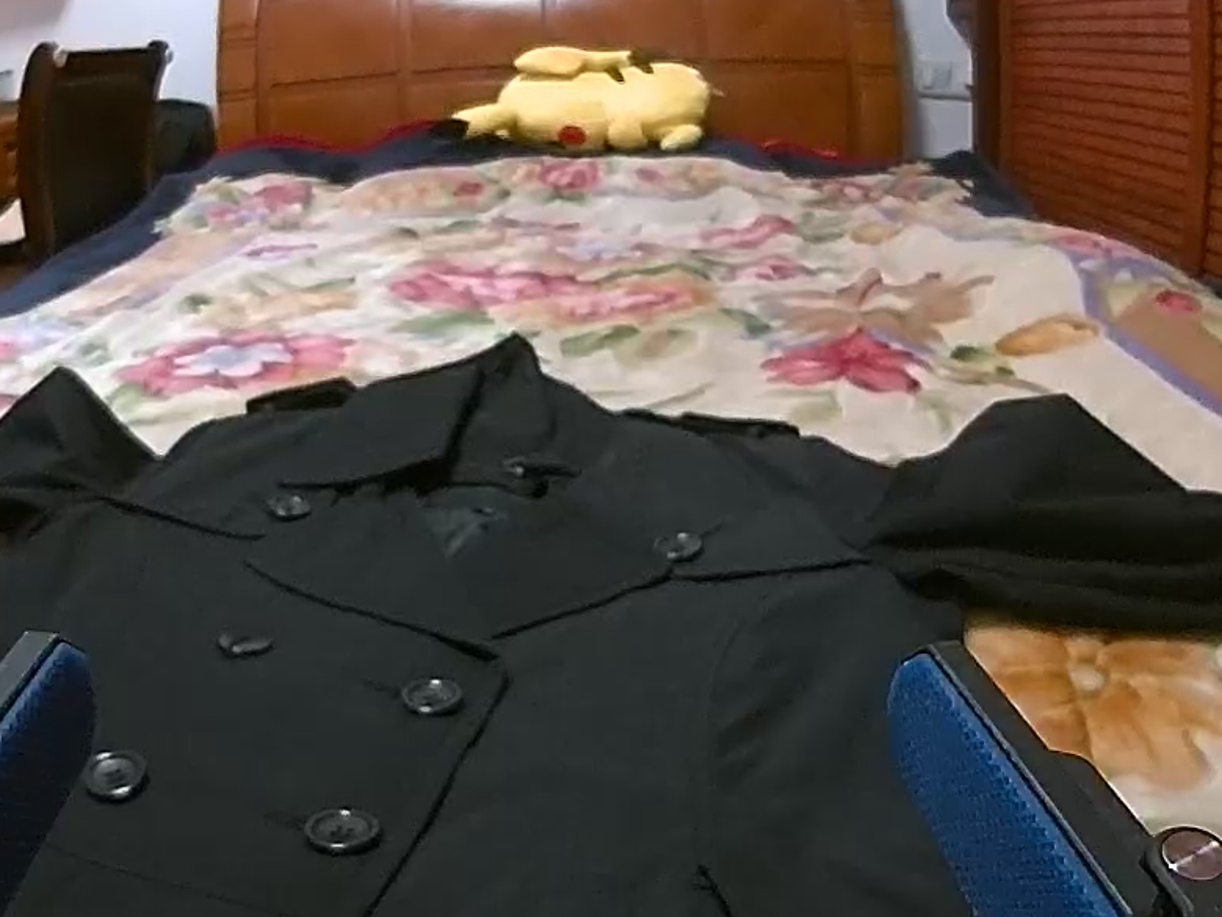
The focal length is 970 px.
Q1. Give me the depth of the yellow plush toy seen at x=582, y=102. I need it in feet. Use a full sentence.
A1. The yellow plush toy seen at x=582, y=102 sits 5.6 feet from the camera.

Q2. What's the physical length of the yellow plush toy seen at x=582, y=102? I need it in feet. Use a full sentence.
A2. A ruler laid along the yellow plush toy seen at x=582, y=102 would read about 1.2 feet.

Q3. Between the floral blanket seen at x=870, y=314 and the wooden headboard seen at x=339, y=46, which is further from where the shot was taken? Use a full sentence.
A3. Comparing the floral blanket seen at x=870, y=314 and the wooden headboard seen at x=339, y=46, the more distant object is the wooden headboard.

